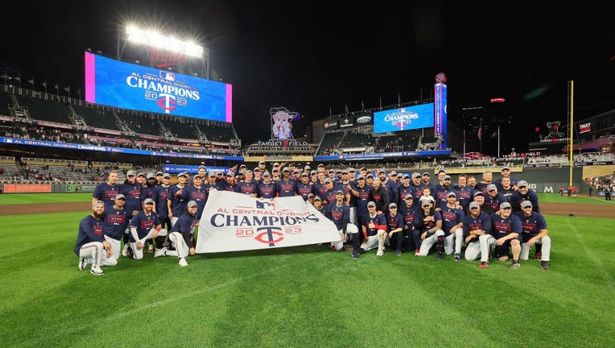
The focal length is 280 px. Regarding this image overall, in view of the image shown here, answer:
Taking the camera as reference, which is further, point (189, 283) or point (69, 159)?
point (69, 159)

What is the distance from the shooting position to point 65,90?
49.6 meters

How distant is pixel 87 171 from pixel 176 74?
23.2 m

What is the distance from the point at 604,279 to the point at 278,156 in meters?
55.2

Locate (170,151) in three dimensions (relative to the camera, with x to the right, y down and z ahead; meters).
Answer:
(-25.00, -4.18, 51.78)

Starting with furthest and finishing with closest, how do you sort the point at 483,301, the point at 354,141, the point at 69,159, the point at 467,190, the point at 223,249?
the point at 354,141, the point at 69,159, the point at 467,190, the point at 223,249, the point at 483,301

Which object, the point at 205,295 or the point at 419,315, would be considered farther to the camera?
the point at 205,295

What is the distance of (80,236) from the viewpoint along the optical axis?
588 cm

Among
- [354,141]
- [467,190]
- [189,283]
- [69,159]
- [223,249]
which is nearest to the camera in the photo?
[189,283]

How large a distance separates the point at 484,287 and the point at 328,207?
4.20 m

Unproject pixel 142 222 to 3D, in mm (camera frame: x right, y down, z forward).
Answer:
(-4054, 1199, 7000)

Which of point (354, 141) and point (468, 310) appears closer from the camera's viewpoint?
point (468, 310)

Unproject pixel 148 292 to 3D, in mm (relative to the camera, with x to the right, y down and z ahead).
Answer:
(-2606, 1946, 4660)

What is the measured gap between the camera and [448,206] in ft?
24.1

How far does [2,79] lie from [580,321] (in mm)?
67893

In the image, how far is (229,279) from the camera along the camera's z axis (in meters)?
5.30

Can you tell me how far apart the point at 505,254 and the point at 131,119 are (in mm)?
61905

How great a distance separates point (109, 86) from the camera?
45750mm

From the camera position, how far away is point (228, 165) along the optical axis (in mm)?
60719

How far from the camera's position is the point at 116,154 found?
157ft

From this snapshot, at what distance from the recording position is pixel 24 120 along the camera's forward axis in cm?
4144

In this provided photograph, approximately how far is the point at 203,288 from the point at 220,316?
3.85 ft

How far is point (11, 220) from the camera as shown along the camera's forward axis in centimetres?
1292
